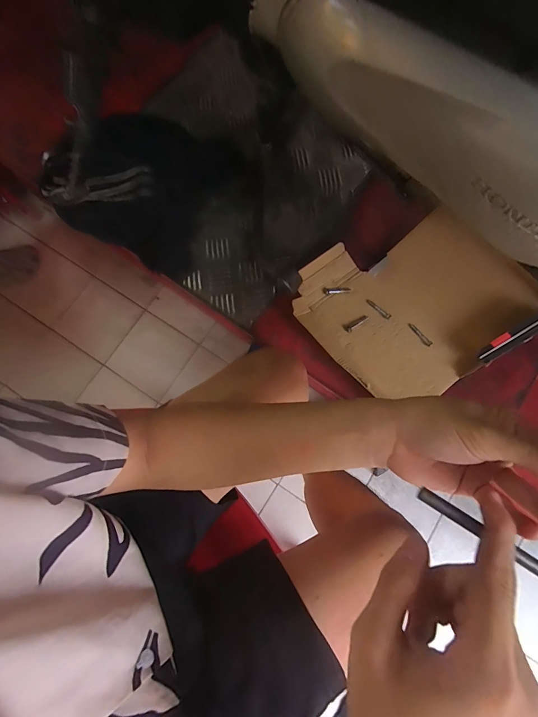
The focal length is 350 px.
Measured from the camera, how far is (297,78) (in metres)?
0.331

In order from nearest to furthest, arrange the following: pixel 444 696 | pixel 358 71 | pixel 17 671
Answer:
pixel 444 696 → pixel 17 671 → pixel 358 71

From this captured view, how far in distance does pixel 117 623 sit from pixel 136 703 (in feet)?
0.196

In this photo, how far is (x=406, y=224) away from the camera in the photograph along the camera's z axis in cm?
52.5

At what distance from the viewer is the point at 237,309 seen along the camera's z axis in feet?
1.772

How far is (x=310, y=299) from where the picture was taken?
53.5 cm

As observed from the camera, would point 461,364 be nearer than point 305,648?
No

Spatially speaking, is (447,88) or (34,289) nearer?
(447,88)

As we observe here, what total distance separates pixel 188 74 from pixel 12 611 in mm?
768

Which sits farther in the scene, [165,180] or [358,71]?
[165,180]

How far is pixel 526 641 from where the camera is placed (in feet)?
2.695

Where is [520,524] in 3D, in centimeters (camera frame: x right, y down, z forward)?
(15.7, 10.3, 21.9)

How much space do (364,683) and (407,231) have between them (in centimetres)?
52.2

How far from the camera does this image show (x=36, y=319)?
994 mm

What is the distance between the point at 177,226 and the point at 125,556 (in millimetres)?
452

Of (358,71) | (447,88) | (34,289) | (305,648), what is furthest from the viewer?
(34,289)

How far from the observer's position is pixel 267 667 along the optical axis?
38.2 cm

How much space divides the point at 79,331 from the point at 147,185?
611 mm

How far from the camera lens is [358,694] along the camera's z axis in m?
0.174

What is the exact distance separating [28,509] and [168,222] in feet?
1.481

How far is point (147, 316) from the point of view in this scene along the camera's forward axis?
1010 millimetres

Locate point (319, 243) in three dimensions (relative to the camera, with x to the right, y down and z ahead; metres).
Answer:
(0.081, -0.183, 0.560)

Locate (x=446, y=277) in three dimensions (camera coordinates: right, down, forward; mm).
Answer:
(262, -119, 516)
